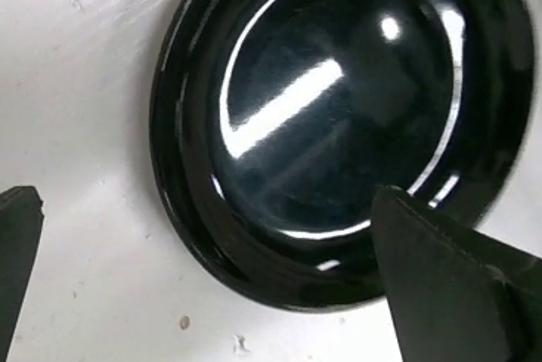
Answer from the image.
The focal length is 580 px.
The left/right displacement of the black plate near (338, 83) relative to the tool tip is 0.046 m right.
